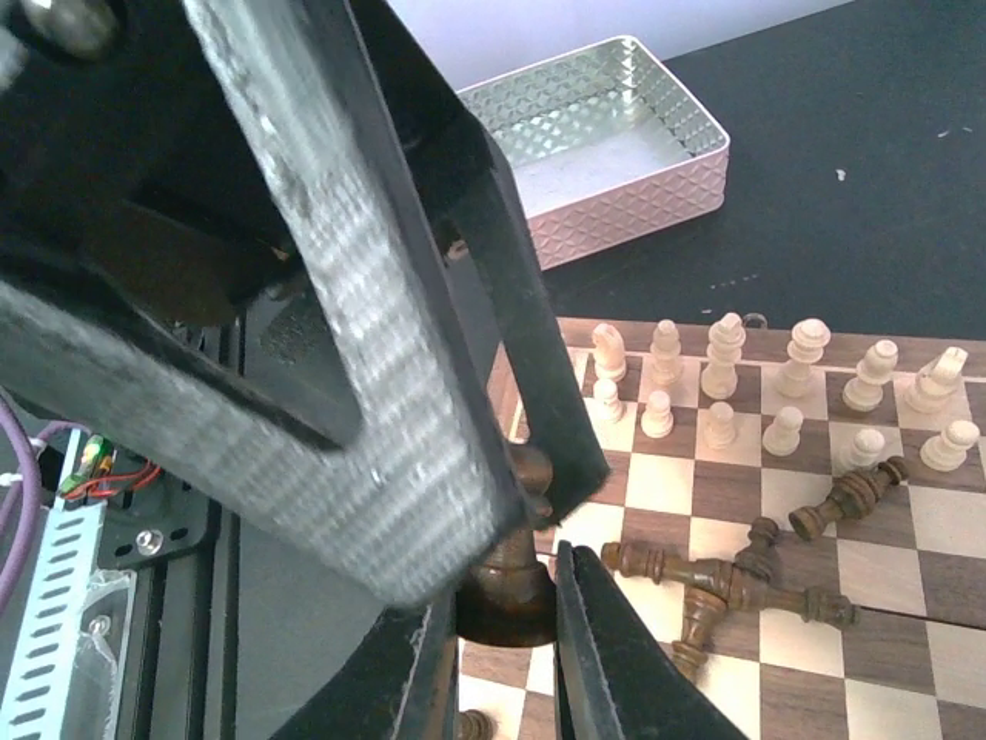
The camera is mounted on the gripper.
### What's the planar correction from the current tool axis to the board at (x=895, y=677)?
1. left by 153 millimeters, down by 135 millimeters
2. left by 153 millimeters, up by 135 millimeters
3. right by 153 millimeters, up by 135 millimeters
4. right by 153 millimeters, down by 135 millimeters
4. right by 153 millimeters, down by 135 millimeters

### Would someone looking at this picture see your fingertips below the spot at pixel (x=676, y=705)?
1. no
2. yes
1. no

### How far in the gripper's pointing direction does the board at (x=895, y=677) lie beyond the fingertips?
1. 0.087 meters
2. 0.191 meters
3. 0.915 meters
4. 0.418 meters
1. 0.087 meters

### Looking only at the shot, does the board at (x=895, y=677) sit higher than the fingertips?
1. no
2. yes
1. no

